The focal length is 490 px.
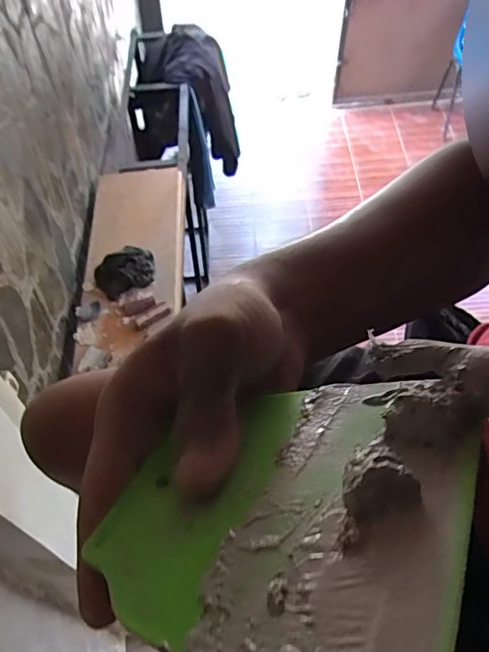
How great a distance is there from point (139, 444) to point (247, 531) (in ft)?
0.21

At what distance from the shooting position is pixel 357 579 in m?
0.11

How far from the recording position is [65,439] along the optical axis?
479 millimetres

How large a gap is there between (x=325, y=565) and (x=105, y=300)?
153.5cm

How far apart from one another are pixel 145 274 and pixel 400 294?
1366 millimetres

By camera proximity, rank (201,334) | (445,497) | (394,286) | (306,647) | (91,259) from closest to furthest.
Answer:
(306,647) → (445,497) → (201,334) → (394,286) → (91,259)

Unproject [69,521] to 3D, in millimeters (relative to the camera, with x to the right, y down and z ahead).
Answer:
(-358, 401, 918)

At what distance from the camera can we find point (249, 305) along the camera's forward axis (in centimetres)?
19.1

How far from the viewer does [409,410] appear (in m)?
0.15

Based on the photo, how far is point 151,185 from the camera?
1.91 m

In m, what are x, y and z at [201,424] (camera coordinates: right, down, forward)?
(-0.014, 0.033, 0.156)

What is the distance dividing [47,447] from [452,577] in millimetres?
448

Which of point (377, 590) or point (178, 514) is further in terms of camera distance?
point (178, 514)

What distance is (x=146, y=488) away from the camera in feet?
0.52

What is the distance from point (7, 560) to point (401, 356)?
1.09 meters

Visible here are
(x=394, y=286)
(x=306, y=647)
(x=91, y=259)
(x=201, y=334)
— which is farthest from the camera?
(x=91, y=259)

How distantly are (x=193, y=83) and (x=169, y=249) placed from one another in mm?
1340

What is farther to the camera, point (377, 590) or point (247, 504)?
point (247, 504)

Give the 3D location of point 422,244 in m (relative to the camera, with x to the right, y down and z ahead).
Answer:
(0.105, -0.041, 0.322)

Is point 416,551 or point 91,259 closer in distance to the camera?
point 416,551

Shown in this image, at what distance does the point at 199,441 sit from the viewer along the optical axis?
153 millimetres

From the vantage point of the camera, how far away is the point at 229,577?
0.381 ft

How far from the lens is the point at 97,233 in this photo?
5.828 ft
